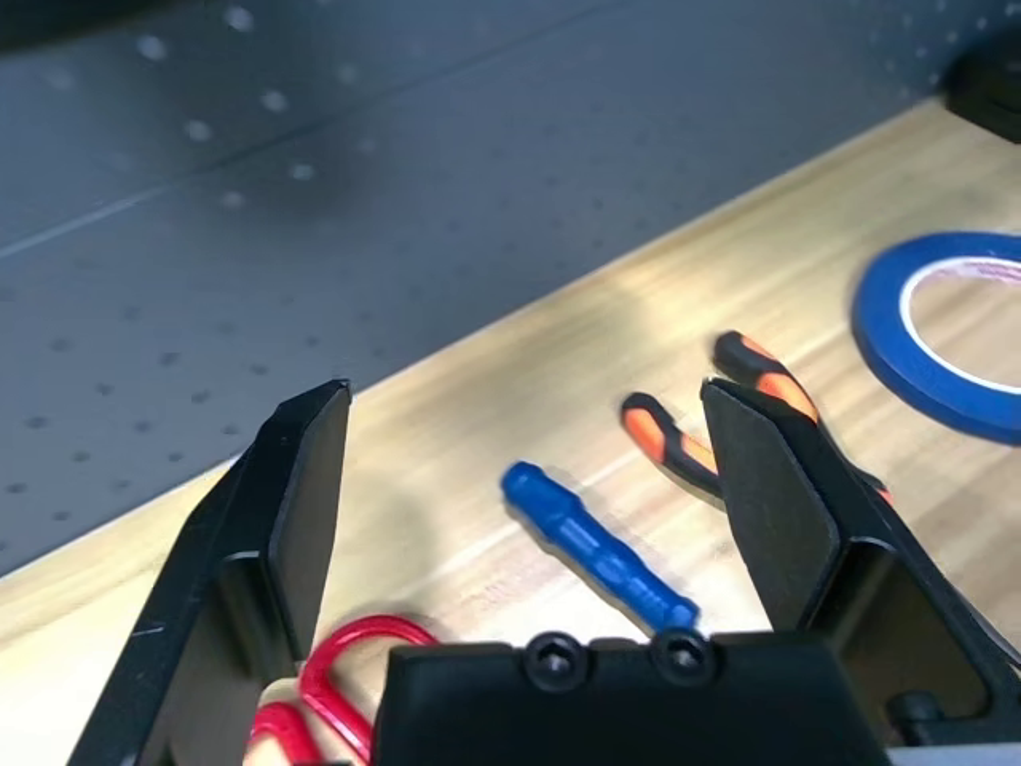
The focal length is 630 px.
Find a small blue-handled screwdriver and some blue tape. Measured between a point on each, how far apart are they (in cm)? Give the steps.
Small blue-handled screwdriver: pixel (547, 503), depth ≈ 23.6 cm
Blue tape: pixel (954, 398), depth ≈ 25.8 cm
Difference in the image plane ≈ 17.5 cm
Depth difference = 25.8 - 23.6 = 2.2 cm
Total distance = sqrt(difference in the image plane^2 + depth difference^2) = sqrt(17.5^2 + 2.2^2) = 17.6 cm
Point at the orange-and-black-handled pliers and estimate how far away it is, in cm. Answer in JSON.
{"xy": [742, 359], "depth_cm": 27.5}
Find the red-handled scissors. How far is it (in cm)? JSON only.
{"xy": [278, 718], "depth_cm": 20.9}
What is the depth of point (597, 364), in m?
0.29
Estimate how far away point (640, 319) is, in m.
0.31
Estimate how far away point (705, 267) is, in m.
0.33
